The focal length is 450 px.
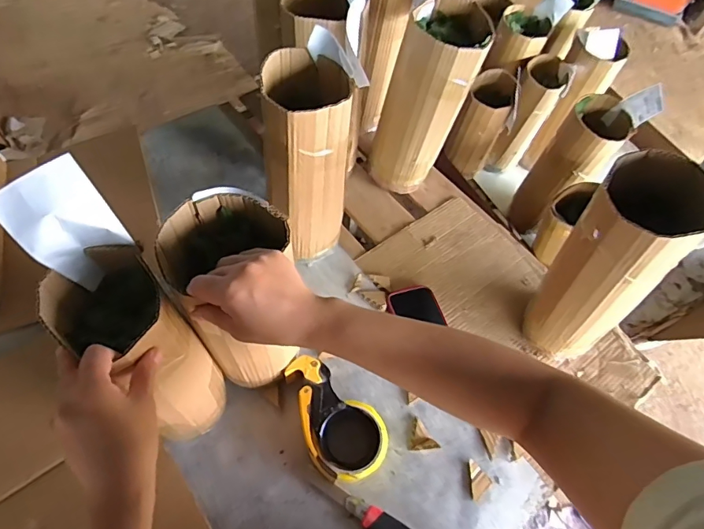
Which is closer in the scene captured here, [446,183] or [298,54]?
[298,54]

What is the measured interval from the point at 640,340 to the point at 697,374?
59.5 centimetres

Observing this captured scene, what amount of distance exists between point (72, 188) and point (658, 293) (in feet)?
4.137

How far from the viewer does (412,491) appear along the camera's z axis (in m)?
0.590

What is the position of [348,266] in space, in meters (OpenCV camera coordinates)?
(-0.007, 0.005, 0.776)

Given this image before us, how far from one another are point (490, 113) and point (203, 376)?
867mm

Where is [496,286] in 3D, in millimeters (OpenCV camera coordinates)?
(243, 39, 774)

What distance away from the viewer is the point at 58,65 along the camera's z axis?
2090mm

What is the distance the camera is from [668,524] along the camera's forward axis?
0.218 metres

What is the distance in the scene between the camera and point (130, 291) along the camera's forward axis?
1.378 ft

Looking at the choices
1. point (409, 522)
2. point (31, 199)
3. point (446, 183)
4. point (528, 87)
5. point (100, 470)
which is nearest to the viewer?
point (100, 470)

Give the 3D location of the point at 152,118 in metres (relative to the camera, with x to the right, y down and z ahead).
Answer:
(-0.823, -0.596, 1.863)

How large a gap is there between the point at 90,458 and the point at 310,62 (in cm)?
50.0

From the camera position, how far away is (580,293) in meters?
0.562

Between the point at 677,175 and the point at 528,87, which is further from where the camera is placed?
the point at 528,87

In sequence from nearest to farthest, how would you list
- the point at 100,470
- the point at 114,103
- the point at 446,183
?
the point at 100,470 → the point at 446,183 → the point at 114,103

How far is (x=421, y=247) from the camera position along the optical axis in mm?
806

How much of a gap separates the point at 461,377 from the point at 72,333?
1.145ft

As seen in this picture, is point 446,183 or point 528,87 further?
point 528,87

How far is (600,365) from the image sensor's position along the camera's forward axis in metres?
0.705

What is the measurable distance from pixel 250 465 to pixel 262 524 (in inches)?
2.90

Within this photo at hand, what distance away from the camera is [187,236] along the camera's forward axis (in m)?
0.457

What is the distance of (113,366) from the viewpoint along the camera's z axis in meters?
0.346
